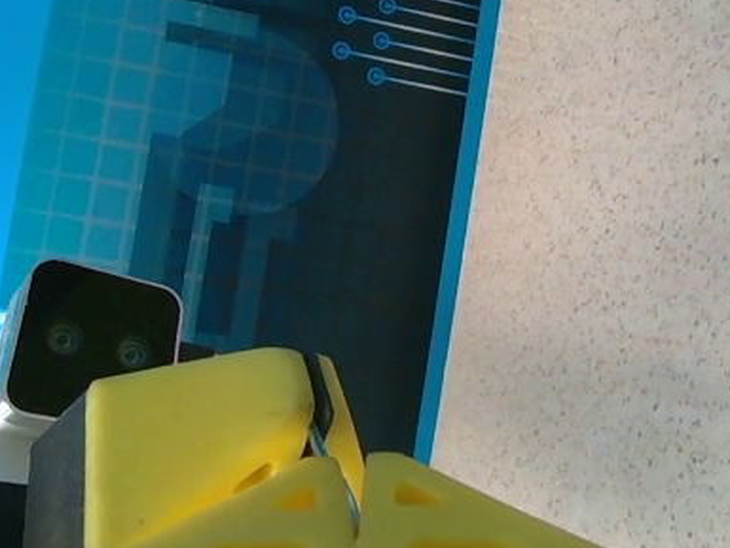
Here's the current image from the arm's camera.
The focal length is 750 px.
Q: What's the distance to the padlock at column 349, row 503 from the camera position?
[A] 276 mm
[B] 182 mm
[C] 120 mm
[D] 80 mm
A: D
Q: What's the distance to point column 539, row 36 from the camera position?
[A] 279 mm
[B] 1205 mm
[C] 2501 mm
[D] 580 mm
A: D
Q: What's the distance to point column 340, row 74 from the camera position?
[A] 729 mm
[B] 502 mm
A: A
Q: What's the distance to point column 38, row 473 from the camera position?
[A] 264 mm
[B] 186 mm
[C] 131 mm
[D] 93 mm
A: C
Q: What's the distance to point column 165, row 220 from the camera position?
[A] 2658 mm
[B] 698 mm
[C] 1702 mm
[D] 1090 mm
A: B
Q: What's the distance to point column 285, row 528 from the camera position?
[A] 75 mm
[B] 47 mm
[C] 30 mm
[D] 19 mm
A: A
